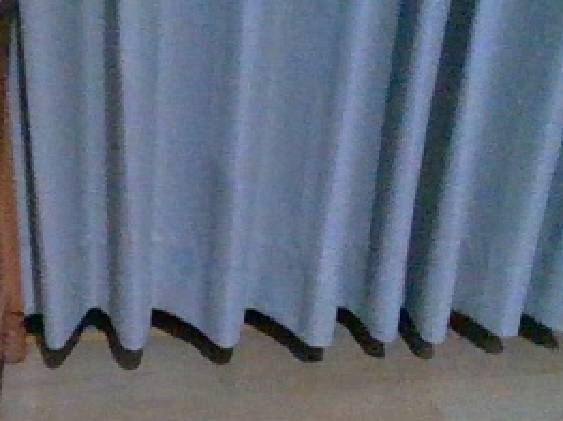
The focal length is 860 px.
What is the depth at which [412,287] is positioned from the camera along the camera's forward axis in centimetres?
108.1

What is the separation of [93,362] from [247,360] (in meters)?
0.21

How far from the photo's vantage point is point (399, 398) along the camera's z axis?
1091 millimetres

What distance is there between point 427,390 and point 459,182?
278mm

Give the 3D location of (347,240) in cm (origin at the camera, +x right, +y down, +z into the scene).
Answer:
(7.6, 3.8, 104.3)

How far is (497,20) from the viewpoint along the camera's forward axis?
3.127 ft

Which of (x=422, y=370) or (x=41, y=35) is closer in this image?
(x=41, y=35)

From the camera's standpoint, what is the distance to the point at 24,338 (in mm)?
1064

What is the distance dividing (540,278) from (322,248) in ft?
0.96

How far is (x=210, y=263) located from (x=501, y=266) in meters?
0.34

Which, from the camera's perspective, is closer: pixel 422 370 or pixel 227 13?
pixel 227 13

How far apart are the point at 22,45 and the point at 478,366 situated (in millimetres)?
711

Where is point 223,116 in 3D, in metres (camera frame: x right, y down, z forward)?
(-0.065, -0.099, 0.943)

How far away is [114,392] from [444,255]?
43.3 centimetres

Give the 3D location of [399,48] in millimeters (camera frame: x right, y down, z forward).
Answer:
(118, -166, 958)

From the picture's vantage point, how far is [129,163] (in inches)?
36.08

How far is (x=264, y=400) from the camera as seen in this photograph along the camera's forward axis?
3.480 feet

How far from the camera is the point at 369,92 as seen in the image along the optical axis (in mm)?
961

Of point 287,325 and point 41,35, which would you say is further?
point 287,325

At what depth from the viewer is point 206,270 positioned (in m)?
1.02

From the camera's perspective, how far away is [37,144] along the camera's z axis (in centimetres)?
90.4
